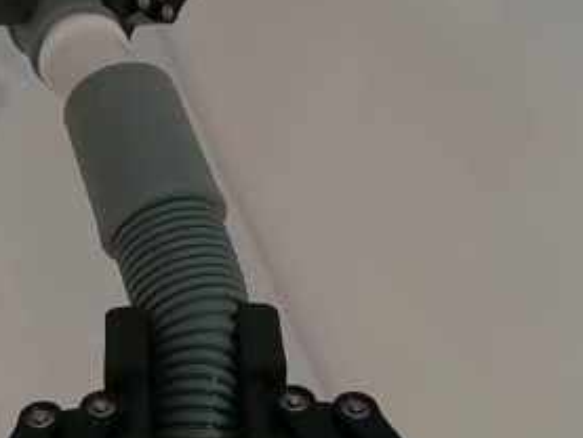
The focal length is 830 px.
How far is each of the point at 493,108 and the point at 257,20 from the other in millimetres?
214

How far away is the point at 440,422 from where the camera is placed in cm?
62.1

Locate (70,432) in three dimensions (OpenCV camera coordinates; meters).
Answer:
(-0.040, 0.039, 0.145)

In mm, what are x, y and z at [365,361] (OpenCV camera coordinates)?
(55, 110, 654)

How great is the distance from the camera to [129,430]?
150mm

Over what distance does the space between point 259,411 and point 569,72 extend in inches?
20.33

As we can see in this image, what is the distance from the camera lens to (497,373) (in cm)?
60.8

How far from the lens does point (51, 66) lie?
0.668 feet

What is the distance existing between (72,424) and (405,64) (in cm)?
55.7

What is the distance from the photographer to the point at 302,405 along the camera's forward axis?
0.512 feet

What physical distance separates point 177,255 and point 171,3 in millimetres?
100

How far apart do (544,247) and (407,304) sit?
0.345 ft

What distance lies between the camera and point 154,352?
166 mm

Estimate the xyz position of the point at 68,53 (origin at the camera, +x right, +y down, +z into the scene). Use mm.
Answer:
(-56, -42, 202)

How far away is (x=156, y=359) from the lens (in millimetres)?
166

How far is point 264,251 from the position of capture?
707 mm

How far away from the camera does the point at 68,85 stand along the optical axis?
20.4 centimetres
